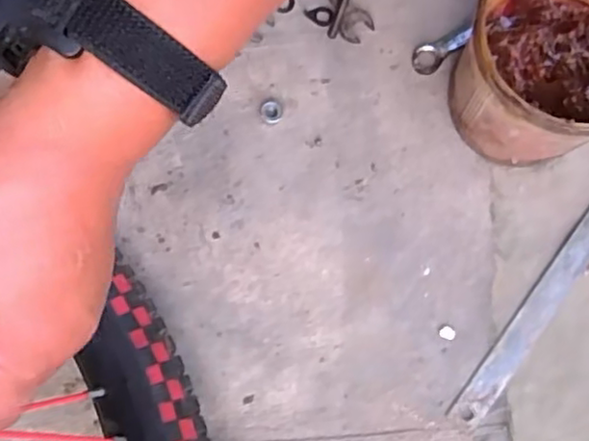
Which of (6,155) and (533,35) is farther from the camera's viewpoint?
(533,35)

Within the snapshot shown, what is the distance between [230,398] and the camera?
0.471 metres

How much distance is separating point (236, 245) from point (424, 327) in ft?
0.494

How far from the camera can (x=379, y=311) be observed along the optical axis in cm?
48.3

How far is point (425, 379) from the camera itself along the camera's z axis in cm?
47.0

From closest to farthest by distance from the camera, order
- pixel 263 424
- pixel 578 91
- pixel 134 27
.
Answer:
pixel 134 27 → pixel 578 91 → pixel 263 424

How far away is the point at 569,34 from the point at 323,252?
23.0 centimetres

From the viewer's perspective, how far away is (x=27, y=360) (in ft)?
0.799

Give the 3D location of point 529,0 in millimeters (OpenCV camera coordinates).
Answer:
(164, -153, 440)

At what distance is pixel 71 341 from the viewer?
0.251 metres

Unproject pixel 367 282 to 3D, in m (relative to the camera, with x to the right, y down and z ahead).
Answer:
(0.054, 0.046, 0.487)

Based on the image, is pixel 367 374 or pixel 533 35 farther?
pixel 367 374

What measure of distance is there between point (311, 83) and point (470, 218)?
0.539ft

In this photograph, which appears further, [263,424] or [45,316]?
[263,424]

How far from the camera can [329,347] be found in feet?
1.570

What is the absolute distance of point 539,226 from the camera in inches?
19.40

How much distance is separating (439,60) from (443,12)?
0.040 metres

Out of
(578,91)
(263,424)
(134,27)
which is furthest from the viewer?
(263,424)

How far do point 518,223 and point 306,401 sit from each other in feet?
0.671

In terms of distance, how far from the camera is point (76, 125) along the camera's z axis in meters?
0.225

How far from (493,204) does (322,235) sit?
0.133 m

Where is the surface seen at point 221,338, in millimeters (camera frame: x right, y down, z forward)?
(-51, 83, 479)

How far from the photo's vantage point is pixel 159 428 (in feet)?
1.333
